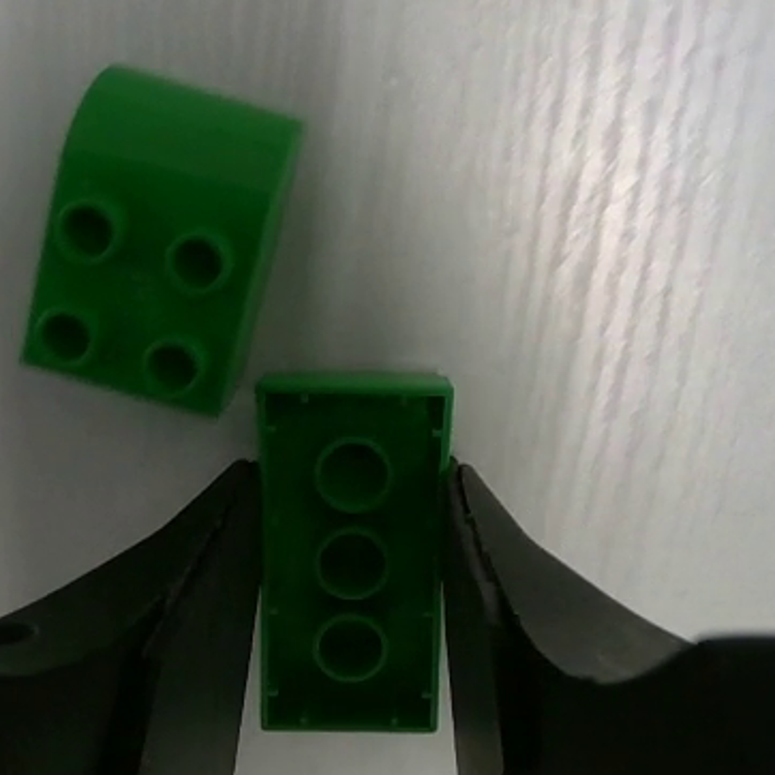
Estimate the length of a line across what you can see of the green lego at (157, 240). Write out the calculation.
Real size ≈ 4.7 cm
Endpoints: (118, 388), (197, 90)
Size in the image = √((197 - 118)² + (388 - 90)²) = 308 px
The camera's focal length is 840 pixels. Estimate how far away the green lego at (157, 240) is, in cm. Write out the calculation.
Distance = focal length · real size / size in the image = 840 · 4.7 / 308 = 12.8 cm
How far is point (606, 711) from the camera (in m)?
0.046
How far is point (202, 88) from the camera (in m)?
0.134
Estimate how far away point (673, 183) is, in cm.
13.8
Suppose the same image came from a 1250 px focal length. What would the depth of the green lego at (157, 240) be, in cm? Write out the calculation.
Distance = focal length · real size / size in the image = 1250 · 4.7 / 308 = 19.1 cm
